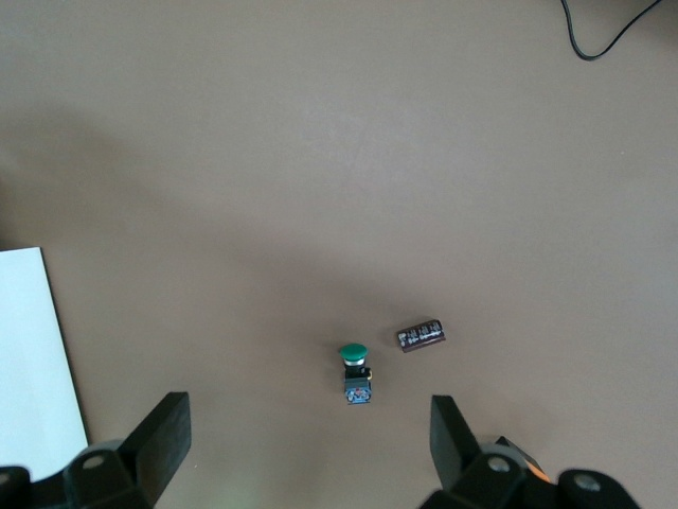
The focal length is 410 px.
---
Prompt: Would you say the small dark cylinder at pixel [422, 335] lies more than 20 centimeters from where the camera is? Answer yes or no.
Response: yes

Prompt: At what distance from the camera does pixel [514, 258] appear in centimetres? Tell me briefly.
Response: 56.5 centimeters from the camera.

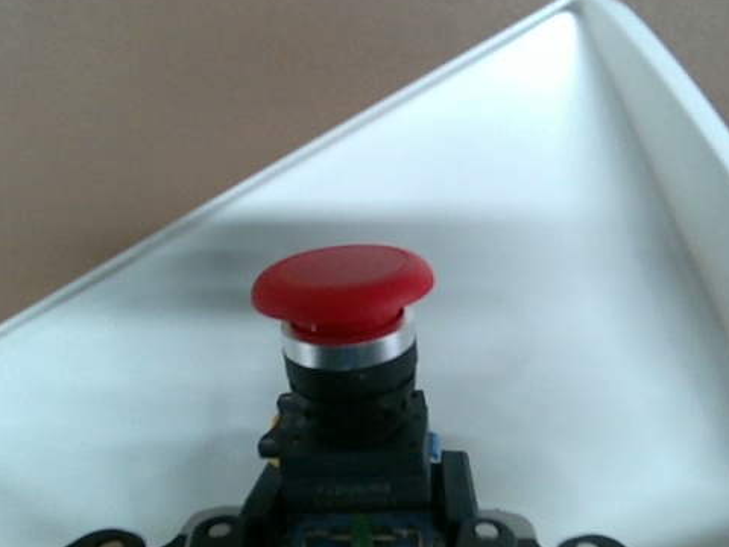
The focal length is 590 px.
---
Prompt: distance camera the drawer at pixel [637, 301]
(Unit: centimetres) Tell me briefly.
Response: Roughly 23.5 centimeters.

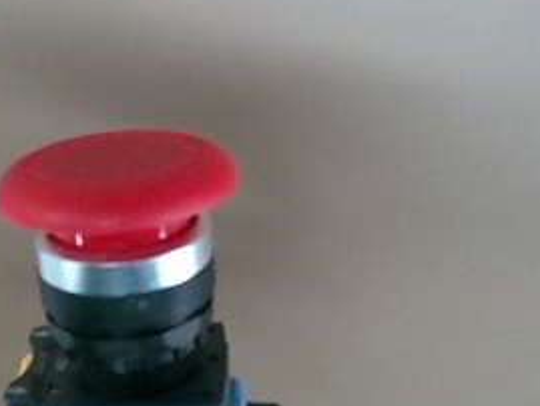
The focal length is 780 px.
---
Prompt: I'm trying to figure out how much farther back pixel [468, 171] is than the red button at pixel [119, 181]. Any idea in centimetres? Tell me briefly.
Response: Roughly 22.9 centimeters.

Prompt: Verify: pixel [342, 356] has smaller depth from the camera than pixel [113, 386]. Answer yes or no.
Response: no

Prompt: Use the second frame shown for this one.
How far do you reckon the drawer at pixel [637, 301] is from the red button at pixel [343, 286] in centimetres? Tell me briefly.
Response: The distance is about 15.7 centimeters.

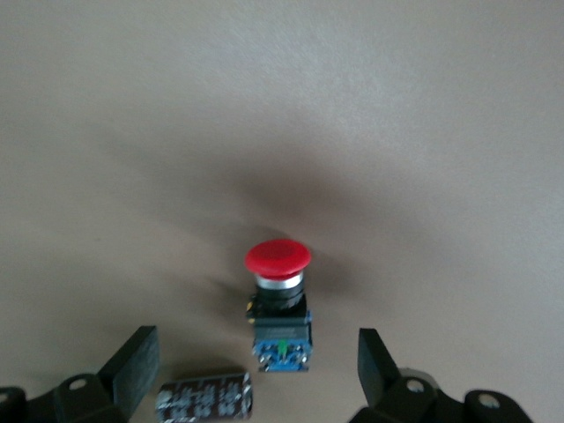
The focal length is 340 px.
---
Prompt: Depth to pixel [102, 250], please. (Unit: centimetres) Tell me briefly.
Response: About 22.4 centimeters from the camera.

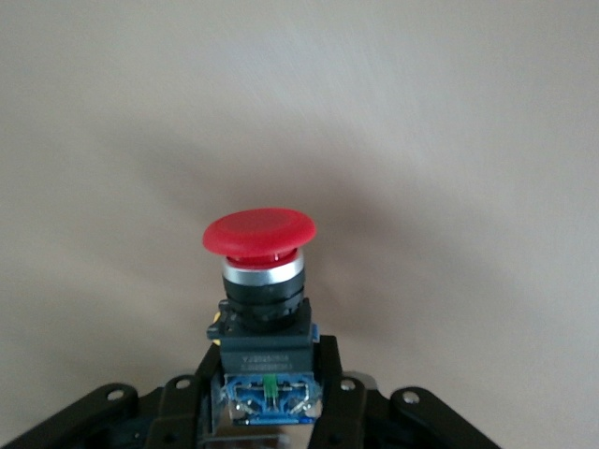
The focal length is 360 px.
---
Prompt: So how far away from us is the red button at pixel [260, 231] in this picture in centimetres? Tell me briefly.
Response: Close to 13.0 centimeters.

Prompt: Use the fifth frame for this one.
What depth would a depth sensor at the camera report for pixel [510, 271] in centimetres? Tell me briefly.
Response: It's 19.1 centimeters away.

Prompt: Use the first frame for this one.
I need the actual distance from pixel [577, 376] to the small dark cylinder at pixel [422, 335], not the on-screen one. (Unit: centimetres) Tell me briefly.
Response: Looks like 24.1 centimeters.

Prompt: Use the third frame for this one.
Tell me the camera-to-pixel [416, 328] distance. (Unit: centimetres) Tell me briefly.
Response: About 37.8 centimeters.

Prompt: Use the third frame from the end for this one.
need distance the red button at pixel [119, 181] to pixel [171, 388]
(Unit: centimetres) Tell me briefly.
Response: They're about 3.7 centimeters apart.

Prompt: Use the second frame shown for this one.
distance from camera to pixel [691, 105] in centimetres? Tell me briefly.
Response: Approximately 20.8 centimeters.

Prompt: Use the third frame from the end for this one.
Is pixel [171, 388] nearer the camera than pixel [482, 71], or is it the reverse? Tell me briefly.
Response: It looks like pixel [171, 388] is nearer.

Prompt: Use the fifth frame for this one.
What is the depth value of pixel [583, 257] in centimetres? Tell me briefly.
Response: Estimated at 18.7 centimeters.

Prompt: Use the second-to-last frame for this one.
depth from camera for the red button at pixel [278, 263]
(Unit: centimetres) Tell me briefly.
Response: I'd say 19.5 centimeters.

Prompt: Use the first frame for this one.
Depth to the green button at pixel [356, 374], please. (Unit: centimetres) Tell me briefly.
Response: Maybe 57.7 centimeters.

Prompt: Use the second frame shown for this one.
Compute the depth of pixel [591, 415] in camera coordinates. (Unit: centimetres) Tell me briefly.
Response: About 24.6 centimeters from the camera.

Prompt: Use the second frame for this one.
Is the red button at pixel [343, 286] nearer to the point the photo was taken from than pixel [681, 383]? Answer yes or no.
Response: yes

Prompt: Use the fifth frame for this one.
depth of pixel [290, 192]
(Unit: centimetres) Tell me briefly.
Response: That's 19.0 centimeters.

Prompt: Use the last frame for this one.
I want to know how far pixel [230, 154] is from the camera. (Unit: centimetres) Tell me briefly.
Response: Estimated at 18.8 centimeters.

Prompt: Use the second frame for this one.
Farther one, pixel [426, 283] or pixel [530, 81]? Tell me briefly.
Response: Pixel [530, 81] is the farther one.

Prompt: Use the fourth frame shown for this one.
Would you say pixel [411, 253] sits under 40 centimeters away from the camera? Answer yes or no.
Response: yes

